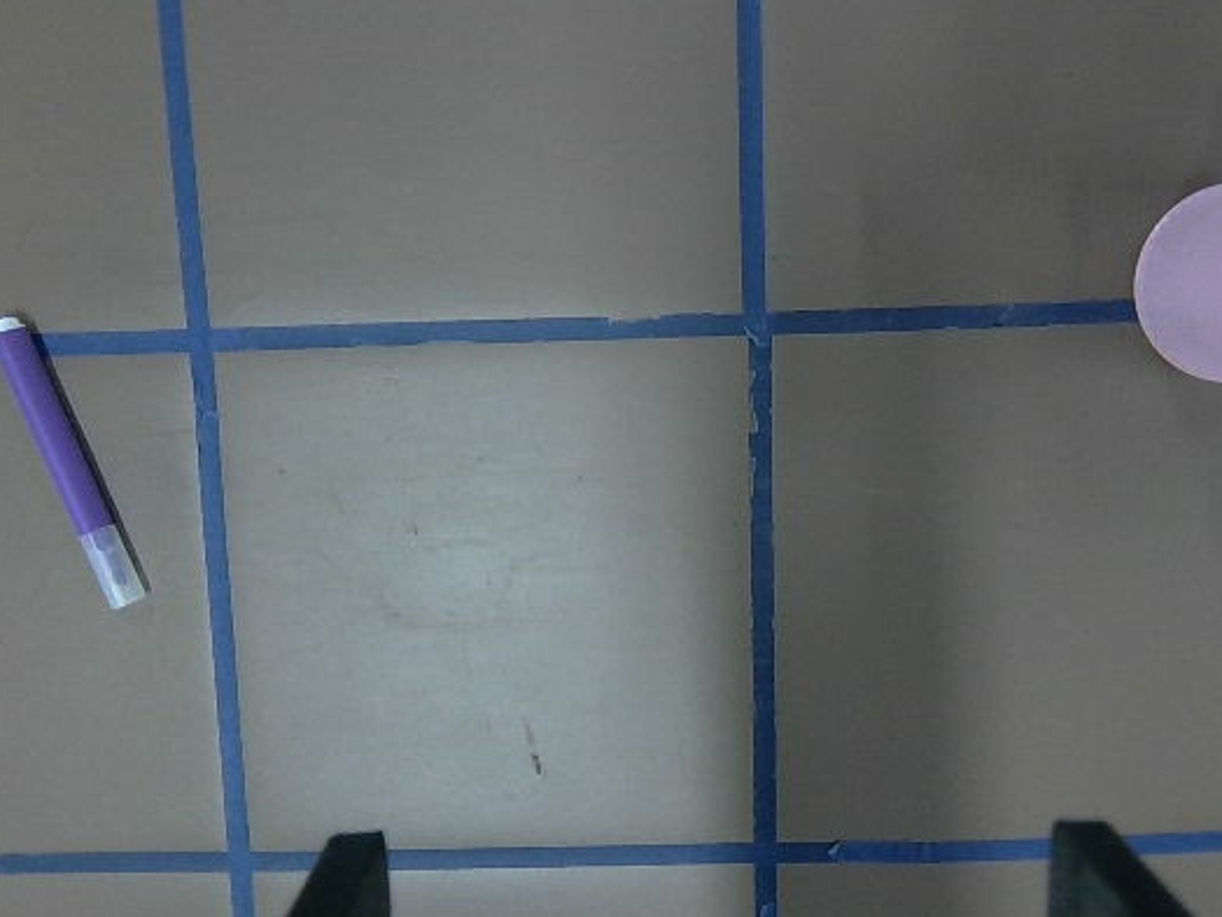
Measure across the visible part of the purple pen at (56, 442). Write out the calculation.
True size ≈ 13.6 cm
Edge pixels: (1, 318), (129, 603)
Size in pixels = sqrt((129 - 1)^2 + (603 - 318)^2) = 312 px
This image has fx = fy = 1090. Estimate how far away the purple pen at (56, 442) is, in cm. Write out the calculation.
Distance = focal length * true size / size in pixels = 1090 * 13.6 / 312 = 47.5 cm
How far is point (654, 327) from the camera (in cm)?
46.3
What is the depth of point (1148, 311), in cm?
44.3
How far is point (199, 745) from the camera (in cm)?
50.7
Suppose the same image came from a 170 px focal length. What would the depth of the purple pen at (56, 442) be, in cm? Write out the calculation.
Distance = focal length * true size / size in pixels = 170 * 13.6 / 312 = 7.4 cm
